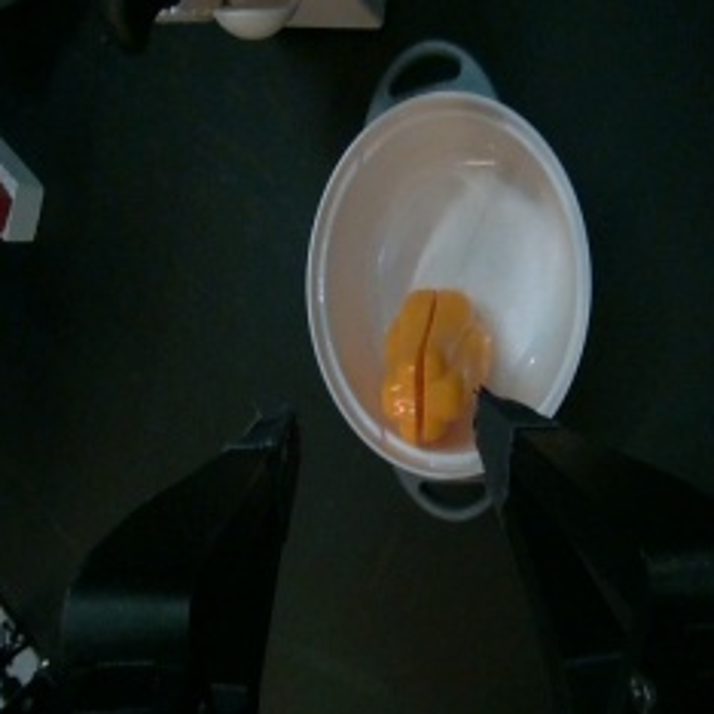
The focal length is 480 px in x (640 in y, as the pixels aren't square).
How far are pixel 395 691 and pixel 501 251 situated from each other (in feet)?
0.67

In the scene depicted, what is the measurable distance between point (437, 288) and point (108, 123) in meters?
0.26

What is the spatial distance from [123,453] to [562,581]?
0.35 m

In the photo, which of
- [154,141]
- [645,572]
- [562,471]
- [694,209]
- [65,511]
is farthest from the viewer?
[65,511]

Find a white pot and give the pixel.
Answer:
(526, 190)

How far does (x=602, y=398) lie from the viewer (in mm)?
226

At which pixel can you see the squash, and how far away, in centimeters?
(434, 367), 19.9 centimeters

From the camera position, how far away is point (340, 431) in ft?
0.94

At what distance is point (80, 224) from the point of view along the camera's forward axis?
0.36 meters

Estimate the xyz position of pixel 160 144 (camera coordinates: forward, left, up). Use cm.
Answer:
(32.6, 13.3, 10.8)

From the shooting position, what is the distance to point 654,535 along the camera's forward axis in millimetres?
73

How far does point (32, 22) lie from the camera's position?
0.37 metres

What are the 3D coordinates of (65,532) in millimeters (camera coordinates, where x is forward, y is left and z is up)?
(406, 247, -112)

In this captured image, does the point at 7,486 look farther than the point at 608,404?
Yes

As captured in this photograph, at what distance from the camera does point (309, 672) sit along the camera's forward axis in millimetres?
313

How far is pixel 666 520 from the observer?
7.5 centimetres

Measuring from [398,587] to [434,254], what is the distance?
0.15m

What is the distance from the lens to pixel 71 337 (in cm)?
38.0

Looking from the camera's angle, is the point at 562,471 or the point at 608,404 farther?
the point at 608,404
